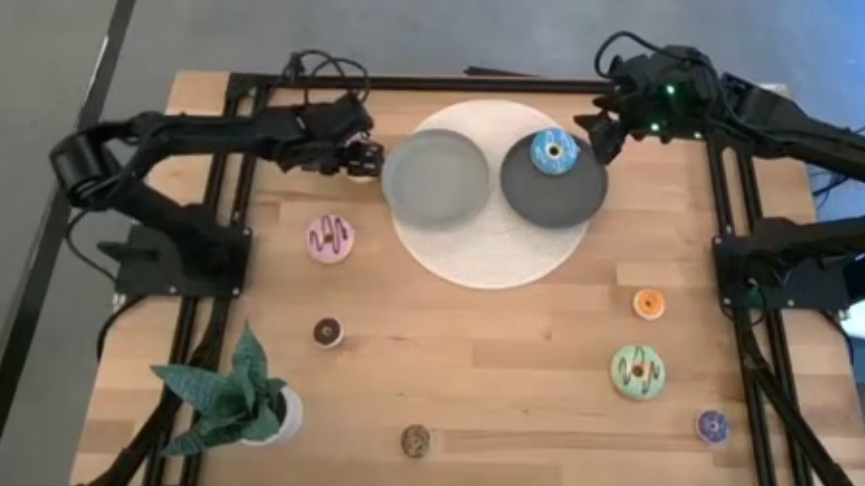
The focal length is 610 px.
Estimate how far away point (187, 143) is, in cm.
73.9
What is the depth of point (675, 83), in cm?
72.1
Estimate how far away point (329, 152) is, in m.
0.953
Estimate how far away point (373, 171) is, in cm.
100.8
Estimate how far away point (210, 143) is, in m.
0.764
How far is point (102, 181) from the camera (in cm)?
68.1
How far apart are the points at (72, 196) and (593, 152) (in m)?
0.628
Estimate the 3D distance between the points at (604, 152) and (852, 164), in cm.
28.3
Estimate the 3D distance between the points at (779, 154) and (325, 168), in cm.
64.5
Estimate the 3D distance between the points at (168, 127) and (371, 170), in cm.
35.2
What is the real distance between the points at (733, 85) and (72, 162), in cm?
77.5
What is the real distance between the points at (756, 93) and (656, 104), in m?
0.121
